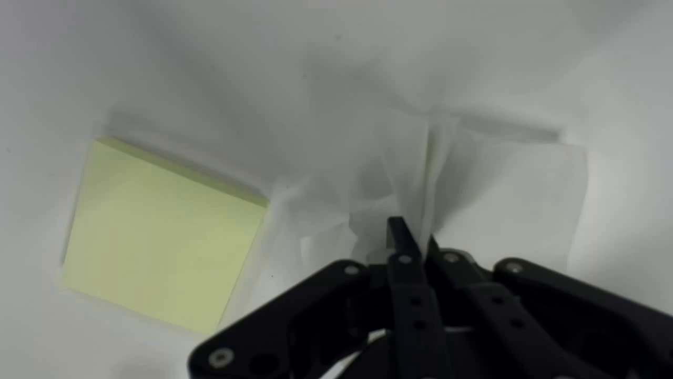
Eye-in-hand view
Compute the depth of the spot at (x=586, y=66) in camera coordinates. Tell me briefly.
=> The spot at (x=586, y=66) sits 16.2 centimeters from the camera.
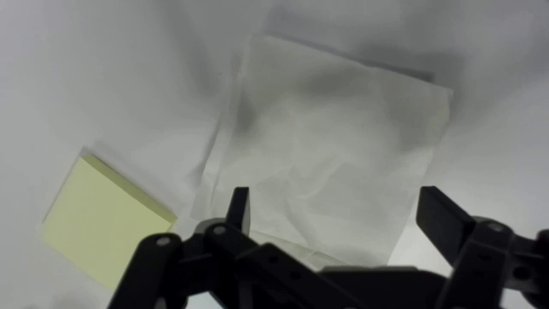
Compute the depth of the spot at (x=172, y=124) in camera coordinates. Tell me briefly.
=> The spot at (x=172, y=124) sits 21.0 centimeters from the camera.
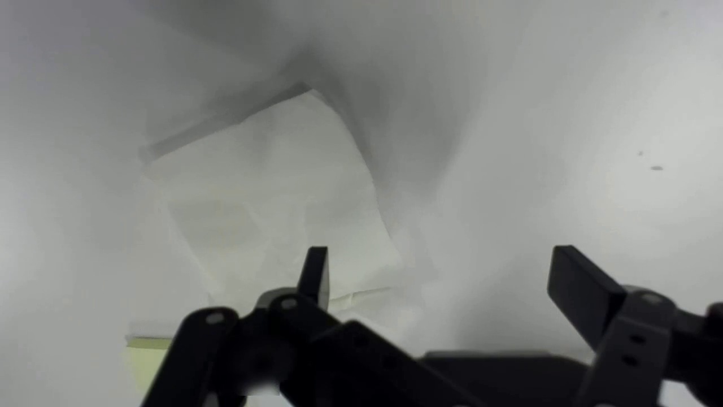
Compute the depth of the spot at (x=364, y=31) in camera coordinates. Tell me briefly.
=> The spot at (x=364, y=31) sits 20.4 centimeters from the camera.
